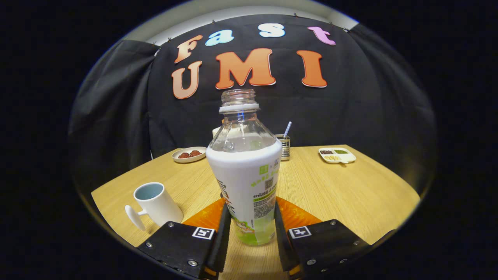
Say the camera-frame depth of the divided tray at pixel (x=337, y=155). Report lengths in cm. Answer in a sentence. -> The camera is separated from the divided tray at pixel (x=337, y=155) by 43.2 cm.
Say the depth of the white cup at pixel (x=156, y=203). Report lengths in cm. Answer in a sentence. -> The camera is separated from the white cup at pixel (x=156, y=203) by 14.7 cm.
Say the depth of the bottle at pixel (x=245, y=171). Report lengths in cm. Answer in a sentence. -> The camera is separated from the bottle at pixel (x=245, y=171) by 7.5 cm.
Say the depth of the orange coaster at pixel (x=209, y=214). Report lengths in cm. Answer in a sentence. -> The camera is separated from the orange coaster at pixel (x=209, y=214) by 9.9 cm.
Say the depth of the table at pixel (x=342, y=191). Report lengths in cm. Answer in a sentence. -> The camera is separated from the table at pixel (x=342, y=191) by 24.2 cm.
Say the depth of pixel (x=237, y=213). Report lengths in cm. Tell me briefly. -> The camera is separated from pixel (x=237, y=213) by 9.9 cm.
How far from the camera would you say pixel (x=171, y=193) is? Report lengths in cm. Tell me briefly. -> The z-distance from the camera to pixel (x=171, y=193) is 28.9 cm.
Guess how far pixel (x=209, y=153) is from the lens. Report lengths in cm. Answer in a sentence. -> The estimated depth of pixel (x=209, y=153) from the camera is 8.2 cm.
